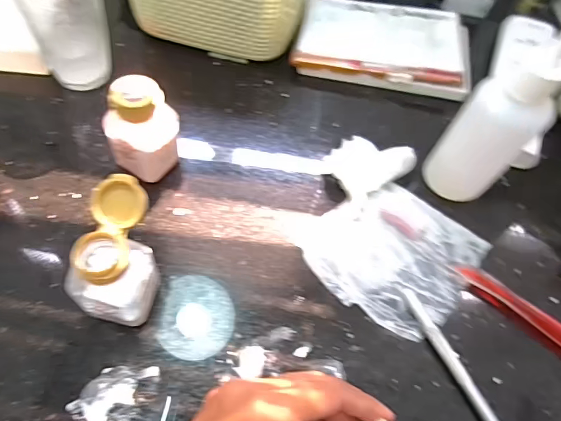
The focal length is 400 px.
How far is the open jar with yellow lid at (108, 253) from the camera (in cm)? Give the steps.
Edge pixels: (135, 177), (100, 319)
Actual size: about 9.1 cm
Size in pixels = sqrt((135 - 100)^2 + (319 - 177)^2) = 146 px
Distance = focal length * actual size / size in pixels = 400 * 9.1 / 146 = 24.9 cm
